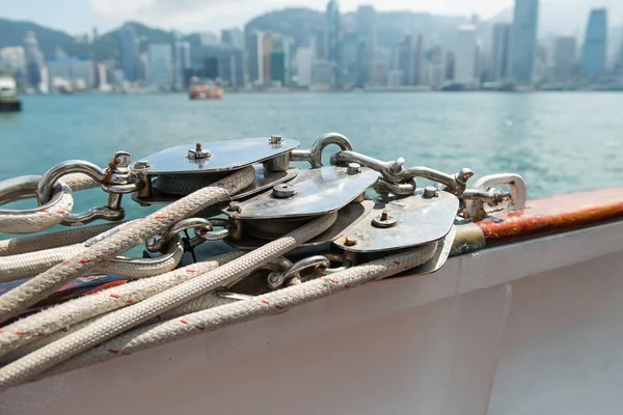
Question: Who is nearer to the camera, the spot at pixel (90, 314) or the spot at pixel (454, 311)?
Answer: the spot at pixel (90, 314)

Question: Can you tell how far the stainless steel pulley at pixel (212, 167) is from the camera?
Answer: 0.851 meters

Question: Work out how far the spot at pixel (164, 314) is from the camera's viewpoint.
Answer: 0.758 meters

